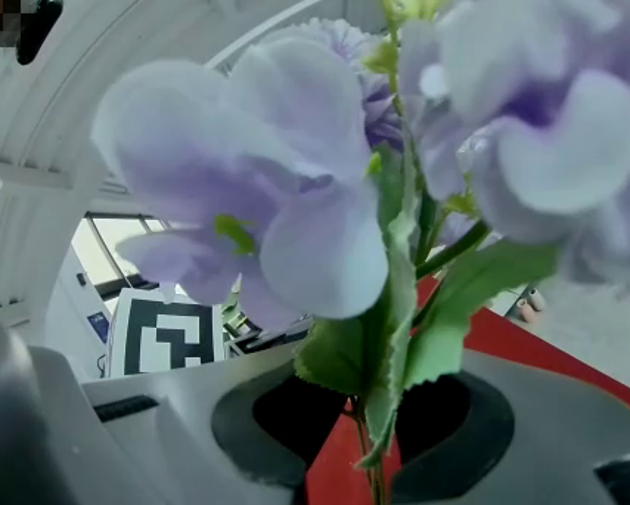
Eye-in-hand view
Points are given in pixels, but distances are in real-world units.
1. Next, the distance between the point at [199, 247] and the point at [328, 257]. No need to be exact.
About 4cm
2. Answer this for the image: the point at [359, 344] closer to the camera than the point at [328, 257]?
Nope
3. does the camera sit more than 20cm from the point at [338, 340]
Nope
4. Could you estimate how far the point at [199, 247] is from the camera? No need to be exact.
About 7cm
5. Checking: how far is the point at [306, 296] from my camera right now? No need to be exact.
About 6cm
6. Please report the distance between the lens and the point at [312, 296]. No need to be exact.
About 6cm
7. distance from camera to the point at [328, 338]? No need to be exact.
About 8cm
